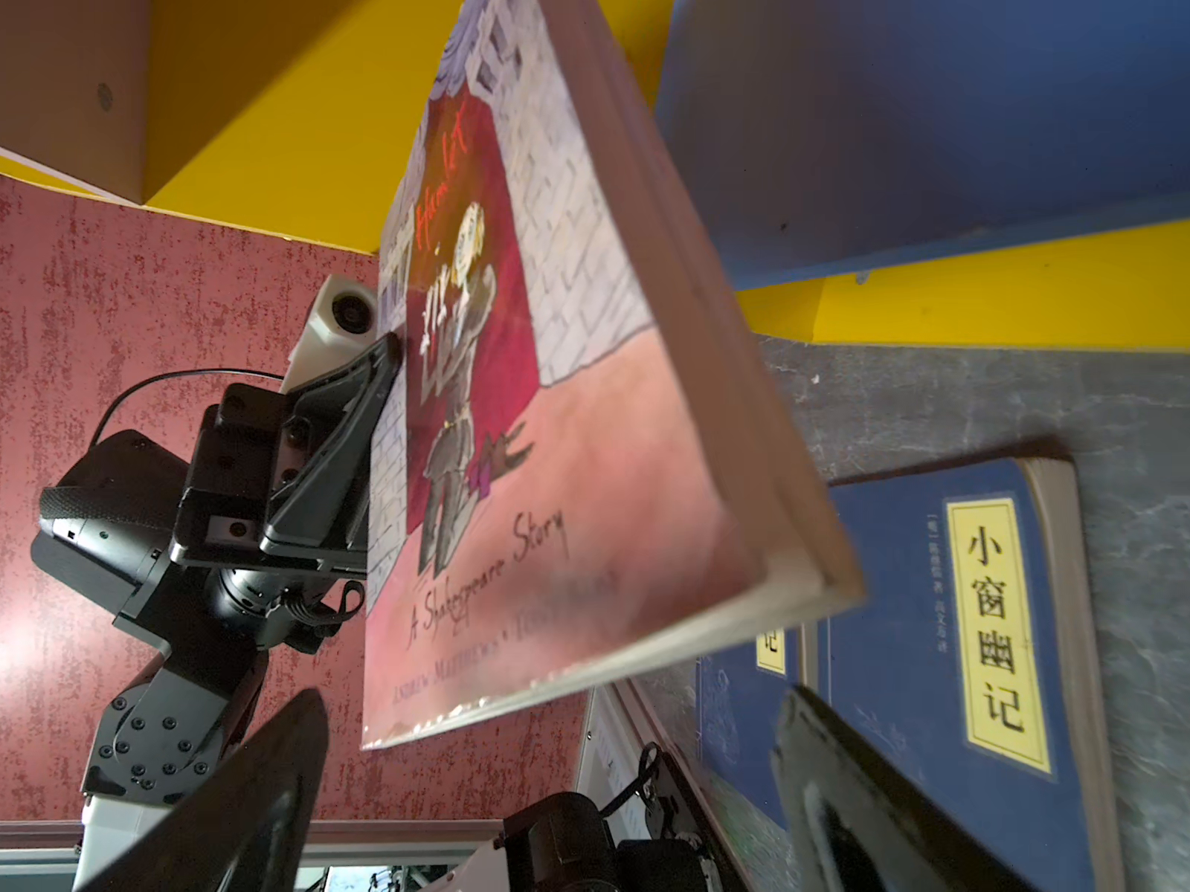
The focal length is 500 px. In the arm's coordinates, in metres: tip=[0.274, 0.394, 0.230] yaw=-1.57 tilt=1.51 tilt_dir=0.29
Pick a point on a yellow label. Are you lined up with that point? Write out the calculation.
Yellow label: at (992, 596)
Spot straight below the gripper: (538, 720)
Gap right in the image ≈ -0.043 m (measured parallel to the ground, though from here the point appears right of the landing spot)
Gap up in the image ≈ 0.070 m
Image right, in the arm's axes = (cos(yaw), sin(yaw)) = (cos(-1.57), sin(-1.57)) = (0.001, -1.000)
Image up, in the arm's axes = (-sin(yaw), cos(yaw)) = (1.000, 0.001)
Move = gap right · image right + gap up · image up = -0.043 · (0.001, -1.000) + 0.070 · (1.000, 0.001) = (0.070, 0.043) m
New position = tip + move = (0.274, 0.394) + (0.070, 0.043) = (0.344, 0.437) m
Distance to move = √(0.070² + 0.043²) = 0.082 m
Lined up (within 0.02 m)? 0.082 ≥ 0.02, so no
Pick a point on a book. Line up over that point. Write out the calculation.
Book: at (605, 525)
Spot straight below the gripper: (538, 720)
Gap right in the image ≈ 0.047 m
Gap up in the image ≈ 0.008 m
Image right, in the arm's axes = (cos(yaw), sin(yaw)) = (cos(-1.57), sin(-1.57)) = (0.001, -1.000)
Image up, in the arm's axes = (-sin(yaw), cos(yaw)) = (1.000, 0.001)
Move = gap right · image right + gap up · image up = 0.047 · (0.001, -1.000) + 0.008 · (1.000, 0.001) = (0.008, -0.047) m
New position = tip + move = (0.274, 0.394) + (0.008, -0.047) = (0.282, 0.347) m
Distance to move = √(0.008² + (-0.047)²) = 0.048 m
Lined up already (within 0.02 m)? 0.048 ≥ 0.02, so no
